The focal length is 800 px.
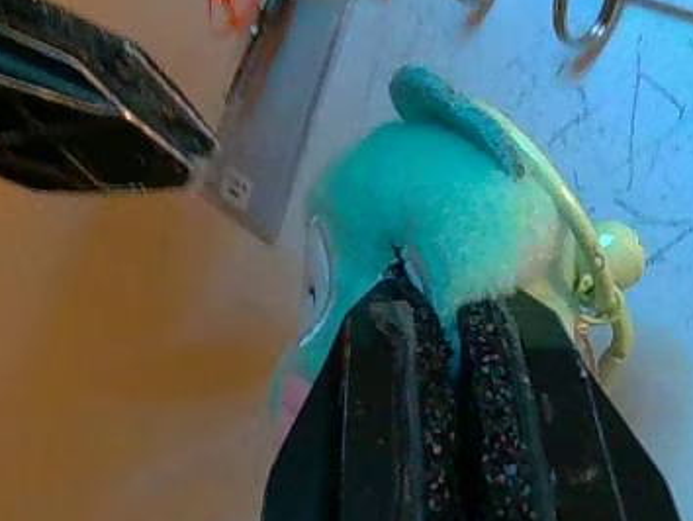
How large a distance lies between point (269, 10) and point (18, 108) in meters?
0.199

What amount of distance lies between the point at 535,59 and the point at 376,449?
15.0 cm

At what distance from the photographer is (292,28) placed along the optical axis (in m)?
0.295

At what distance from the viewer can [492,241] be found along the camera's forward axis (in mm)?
97

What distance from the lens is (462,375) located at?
3.25 inches

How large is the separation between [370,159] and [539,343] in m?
0.044

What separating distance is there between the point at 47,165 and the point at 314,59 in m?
0.159

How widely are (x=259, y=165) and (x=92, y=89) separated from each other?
165 millimetres

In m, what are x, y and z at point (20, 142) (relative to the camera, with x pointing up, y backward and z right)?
(0.020, -0.133, -0.055)

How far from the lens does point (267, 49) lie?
1.003 feet

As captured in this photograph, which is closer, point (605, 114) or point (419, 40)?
point (605, 114)

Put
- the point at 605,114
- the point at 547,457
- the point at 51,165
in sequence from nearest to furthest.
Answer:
1. the point at 547,457
2. the point at 51,165
3. the point at 605,114

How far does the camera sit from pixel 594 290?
4.71 inches

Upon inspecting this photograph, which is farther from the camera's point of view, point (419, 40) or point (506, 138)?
point (419, 40)

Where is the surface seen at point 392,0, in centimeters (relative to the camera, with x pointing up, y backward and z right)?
(8.4, -25.0, 1.5)

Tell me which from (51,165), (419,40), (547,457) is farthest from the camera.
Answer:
(419,40)

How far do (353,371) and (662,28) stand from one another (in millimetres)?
130

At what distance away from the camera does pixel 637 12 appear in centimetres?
17.6

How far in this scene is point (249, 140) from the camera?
0.996 ft

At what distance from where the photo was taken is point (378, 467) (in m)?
0.072

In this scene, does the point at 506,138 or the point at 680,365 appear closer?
the point at 506,138

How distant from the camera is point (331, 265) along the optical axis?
11.8cm

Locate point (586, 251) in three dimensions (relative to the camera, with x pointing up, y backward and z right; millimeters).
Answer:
(1, -115, 35)
